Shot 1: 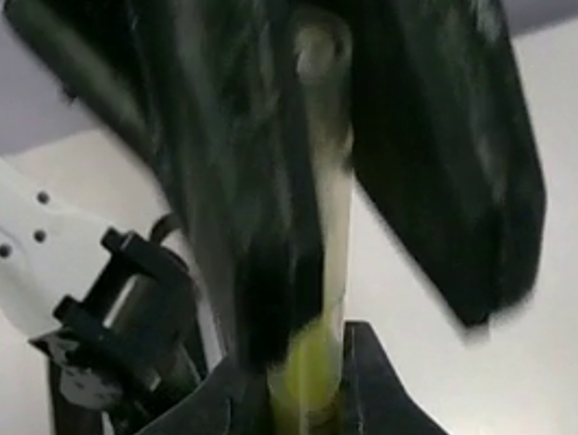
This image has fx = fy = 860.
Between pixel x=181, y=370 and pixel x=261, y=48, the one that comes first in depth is pixel x=261, y=48.
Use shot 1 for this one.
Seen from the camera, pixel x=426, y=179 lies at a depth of 2.5 inches.
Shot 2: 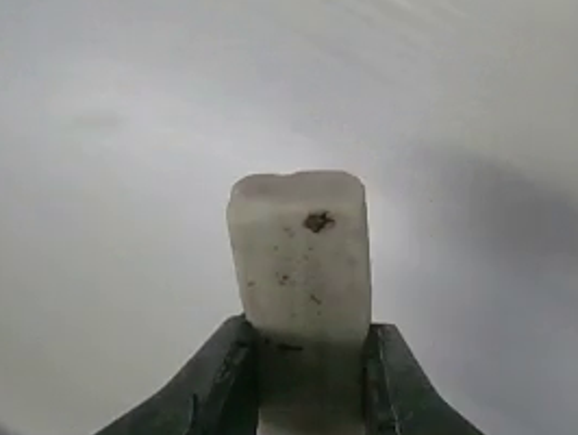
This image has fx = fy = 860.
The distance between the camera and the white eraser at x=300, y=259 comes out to 5.1 inches.
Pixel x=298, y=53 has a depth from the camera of 7.6 inches.
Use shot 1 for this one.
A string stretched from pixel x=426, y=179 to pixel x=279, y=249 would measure 0.5 inches.
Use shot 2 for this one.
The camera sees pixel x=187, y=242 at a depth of 8.6 inches.
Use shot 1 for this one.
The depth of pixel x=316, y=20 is 2.9 inches.
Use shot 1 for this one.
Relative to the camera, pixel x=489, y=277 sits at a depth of 2.4 inches.
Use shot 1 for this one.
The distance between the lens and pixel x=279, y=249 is 2.4 inches.
